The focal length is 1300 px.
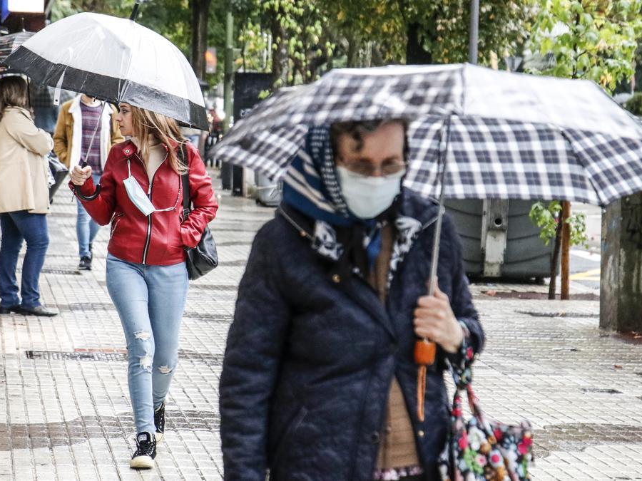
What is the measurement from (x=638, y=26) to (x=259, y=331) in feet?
35.9

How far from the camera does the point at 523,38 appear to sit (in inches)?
733

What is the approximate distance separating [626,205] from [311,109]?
28.4 ft

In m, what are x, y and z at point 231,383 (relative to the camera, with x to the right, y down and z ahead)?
(-0.20, 0.32, 2.93)

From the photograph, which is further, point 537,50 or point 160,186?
point 537,50

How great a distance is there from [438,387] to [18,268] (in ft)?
34.2

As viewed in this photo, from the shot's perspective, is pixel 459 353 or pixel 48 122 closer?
pixel 459 353

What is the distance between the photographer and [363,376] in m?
2.89

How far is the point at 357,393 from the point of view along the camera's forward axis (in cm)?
288

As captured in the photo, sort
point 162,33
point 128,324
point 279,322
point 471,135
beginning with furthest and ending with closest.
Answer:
point 162,33 > point 128,324 > point 471,135 > point 279,322

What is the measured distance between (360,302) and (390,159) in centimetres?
32

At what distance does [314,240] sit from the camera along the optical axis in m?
2.90

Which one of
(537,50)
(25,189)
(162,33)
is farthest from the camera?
(162,33)

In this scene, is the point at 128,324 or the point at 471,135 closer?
the point at 471,135

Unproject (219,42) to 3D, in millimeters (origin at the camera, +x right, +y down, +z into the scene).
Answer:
(-3496, -6820, 44779)

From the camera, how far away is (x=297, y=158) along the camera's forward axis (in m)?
3.00

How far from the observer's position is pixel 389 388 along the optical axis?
290 centimetres

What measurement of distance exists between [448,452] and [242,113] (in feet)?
72.1

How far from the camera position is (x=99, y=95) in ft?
19.6

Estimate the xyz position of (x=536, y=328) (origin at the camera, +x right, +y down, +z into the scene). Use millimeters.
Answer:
(1858, 758, 11251)

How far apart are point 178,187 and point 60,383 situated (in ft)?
7.48

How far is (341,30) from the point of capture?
21.1 m

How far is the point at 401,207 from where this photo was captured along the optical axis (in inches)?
118
